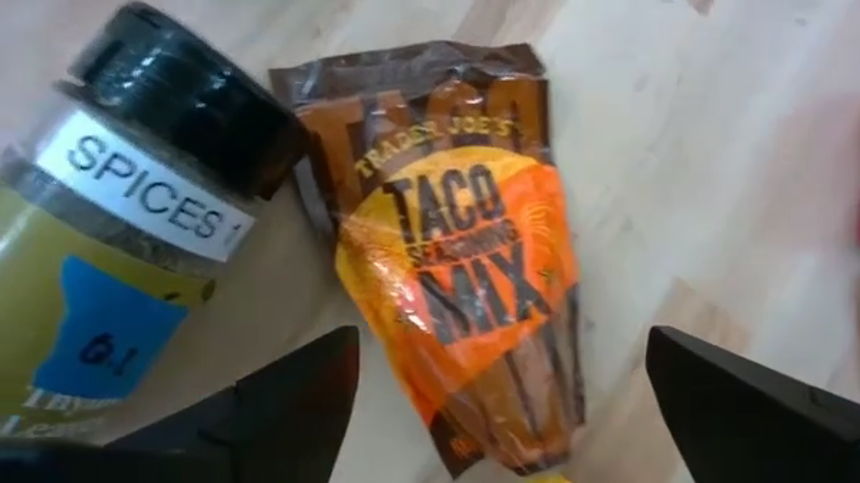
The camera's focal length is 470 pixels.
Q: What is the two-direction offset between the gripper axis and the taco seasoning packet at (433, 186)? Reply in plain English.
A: It's 0.7 inches to the left and 1.2 inches up.
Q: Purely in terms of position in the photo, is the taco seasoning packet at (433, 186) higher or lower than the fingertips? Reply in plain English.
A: The taco seasoning packet at (433, 186) is higher in the photo.
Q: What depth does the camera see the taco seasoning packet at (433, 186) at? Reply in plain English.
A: Close to 5.1 inches.
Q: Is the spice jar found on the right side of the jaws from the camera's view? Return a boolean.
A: false
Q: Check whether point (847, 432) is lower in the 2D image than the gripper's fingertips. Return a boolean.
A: True.
